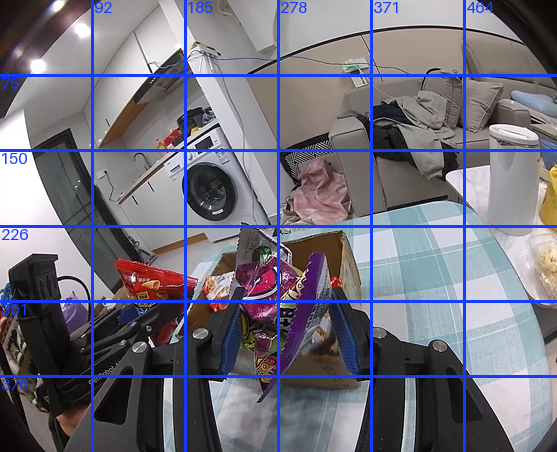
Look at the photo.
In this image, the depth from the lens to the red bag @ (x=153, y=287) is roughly 0.173 m.
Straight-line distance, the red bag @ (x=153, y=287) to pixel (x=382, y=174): 1.333 m.
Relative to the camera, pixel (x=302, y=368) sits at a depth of 0.162 m.
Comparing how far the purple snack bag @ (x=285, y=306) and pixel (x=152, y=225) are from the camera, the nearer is the purple snack bag @ (x=285, y=306).
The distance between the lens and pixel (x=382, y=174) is 1.199 m.
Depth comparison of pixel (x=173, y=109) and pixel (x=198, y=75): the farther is pixel (x=173, y=109).
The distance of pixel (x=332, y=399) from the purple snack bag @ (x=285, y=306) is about 0.172 m.
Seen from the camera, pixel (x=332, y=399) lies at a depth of 0.182 m.
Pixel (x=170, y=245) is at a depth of 2.542 m.
